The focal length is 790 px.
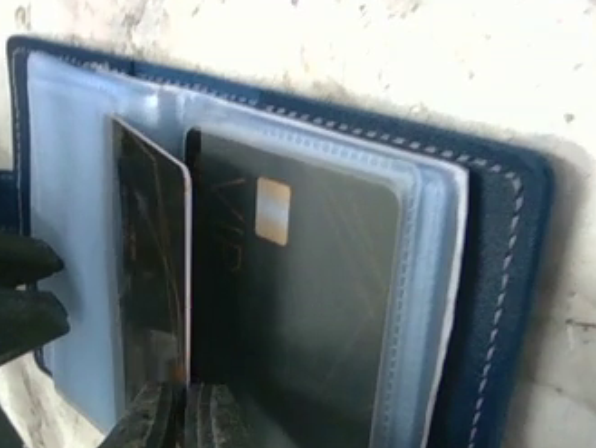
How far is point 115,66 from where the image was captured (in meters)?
0.185

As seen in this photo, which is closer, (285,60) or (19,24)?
(285,60)

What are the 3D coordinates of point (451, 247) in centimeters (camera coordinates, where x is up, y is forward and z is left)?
(-0.4, 12.0, -2.3)

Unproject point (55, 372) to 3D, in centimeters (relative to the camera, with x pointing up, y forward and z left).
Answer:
(-4.5, 23.0, 7.4)

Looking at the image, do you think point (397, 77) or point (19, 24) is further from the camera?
point (19, 24)

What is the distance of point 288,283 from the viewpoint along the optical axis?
14.6 centimetres

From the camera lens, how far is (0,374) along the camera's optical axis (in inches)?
10.85

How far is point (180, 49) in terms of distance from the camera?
170 millimetres

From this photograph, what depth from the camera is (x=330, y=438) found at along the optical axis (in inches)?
5.65

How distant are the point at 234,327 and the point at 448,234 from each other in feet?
0.184

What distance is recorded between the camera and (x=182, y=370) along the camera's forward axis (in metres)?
0.167

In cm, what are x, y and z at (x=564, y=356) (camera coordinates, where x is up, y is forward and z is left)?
(-2.0, 11.9, -3.9)

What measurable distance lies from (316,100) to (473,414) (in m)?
0.060

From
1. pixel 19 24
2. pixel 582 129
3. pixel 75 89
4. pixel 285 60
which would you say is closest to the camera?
pixel 582 129

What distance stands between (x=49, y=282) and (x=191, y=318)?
0.067 m

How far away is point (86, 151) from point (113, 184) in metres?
0.014

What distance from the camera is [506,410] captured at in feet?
0.419

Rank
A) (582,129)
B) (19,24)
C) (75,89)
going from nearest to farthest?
1. (582,129)
2. (75,89)
3. (19,24)

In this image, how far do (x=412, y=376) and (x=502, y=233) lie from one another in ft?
0.092

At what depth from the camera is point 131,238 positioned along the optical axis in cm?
18.0

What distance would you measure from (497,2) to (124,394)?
130 mm

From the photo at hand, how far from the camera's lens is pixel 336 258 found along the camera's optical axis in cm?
13.7

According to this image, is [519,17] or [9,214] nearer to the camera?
[519,17]
